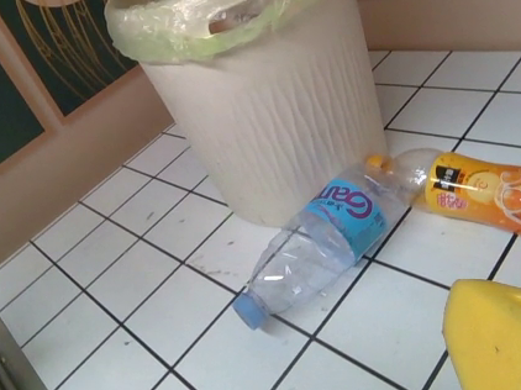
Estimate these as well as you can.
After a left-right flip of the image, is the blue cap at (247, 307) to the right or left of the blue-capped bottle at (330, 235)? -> right
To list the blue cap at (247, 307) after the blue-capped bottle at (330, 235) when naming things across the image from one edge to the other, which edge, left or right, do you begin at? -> right
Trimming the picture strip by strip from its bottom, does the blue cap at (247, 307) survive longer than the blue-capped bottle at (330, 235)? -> no
